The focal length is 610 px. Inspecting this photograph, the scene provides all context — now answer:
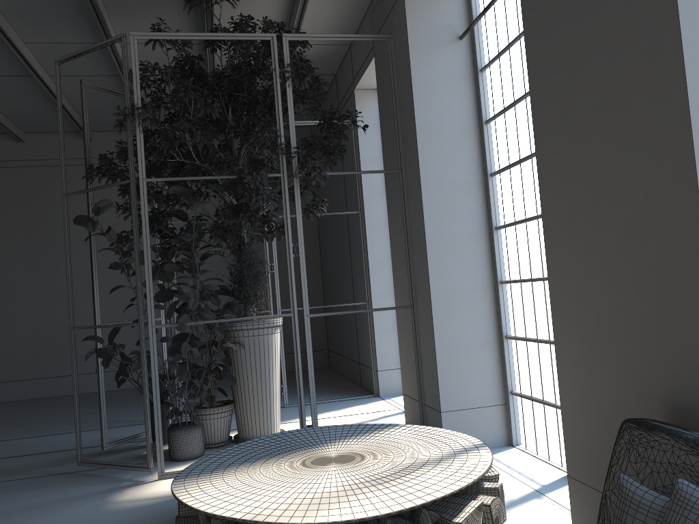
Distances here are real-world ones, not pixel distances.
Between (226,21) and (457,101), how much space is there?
3148 mm

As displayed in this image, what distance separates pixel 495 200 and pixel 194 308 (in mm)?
2426

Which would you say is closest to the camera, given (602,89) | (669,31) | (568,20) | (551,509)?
(669,31)

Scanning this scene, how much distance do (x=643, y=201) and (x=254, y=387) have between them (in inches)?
155

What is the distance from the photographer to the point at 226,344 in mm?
5158

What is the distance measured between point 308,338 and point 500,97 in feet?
7.71

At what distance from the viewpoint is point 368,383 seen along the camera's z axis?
776cm

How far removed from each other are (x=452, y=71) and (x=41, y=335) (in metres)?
8.10

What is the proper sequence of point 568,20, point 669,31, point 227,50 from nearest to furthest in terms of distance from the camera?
point 669,31
point 568,20
point 227,50

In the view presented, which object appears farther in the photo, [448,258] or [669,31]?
[448,258]

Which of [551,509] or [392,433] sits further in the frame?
[392,433]

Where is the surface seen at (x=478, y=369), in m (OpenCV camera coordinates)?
(0.99, 0.83, 4.66)

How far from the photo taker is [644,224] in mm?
2247

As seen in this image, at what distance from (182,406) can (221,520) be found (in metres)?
4.43

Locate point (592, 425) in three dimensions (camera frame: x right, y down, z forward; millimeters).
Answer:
(1068, 718, 2658)

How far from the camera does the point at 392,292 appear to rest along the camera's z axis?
7.37 metres

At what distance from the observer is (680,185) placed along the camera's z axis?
206 cm

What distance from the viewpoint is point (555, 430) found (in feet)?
13.3

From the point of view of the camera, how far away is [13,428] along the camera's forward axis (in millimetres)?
7131

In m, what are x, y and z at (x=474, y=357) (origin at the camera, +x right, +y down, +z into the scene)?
(0.96, 0.74, 4.66)

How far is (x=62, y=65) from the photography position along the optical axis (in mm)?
7404

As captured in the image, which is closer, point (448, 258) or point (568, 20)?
point (568, 20)

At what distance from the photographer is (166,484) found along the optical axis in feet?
14.3
